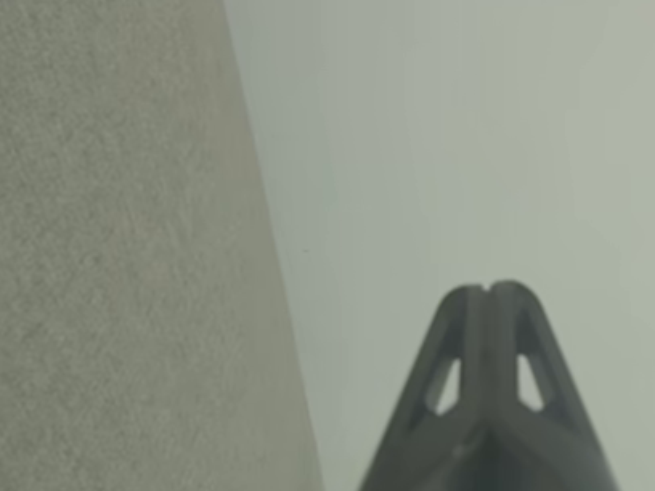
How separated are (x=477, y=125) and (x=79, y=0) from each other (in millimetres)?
414

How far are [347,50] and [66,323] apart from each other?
16.33 inches

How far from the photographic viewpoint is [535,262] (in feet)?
2.27

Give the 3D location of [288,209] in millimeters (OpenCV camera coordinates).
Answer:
(-31, -32, 713)

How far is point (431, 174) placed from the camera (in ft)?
2.19

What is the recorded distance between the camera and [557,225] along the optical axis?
670 millimetres

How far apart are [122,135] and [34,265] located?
0.07m

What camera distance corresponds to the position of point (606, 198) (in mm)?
646

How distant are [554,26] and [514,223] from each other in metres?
0.18

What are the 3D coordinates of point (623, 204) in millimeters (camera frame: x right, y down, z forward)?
(253, -36, 646)

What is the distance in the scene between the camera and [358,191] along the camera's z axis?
692mm

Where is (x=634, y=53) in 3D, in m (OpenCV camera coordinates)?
(0.235, -0.151, 0.576)

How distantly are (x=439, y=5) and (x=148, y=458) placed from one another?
0.41 metres

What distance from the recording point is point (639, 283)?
0.69 metres

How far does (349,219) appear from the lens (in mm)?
708

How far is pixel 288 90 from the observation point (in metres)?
0.65

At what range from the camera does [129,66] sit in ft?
0.98

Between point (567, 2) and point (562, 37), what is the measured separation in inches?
1.06
